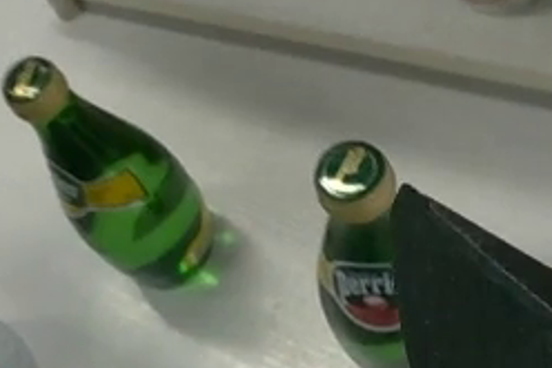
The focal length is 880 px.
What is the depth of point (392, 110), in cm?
53.1
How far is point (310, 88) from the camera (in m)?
0.56
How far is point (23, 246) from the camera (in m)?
0.57
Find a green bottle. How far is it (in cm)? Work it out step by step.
Position in the image: (132, 199)
Edge pixels: (65, 210), (144, 131)
Apparent span = sqrt((144 - 65)**2 + (210 - 131)**2) = 112 px
Physical span ~ 5.6 cm
Depth = focal length * physical span / apparent span = 880 * 5.6 / 112 = 44.0 cm
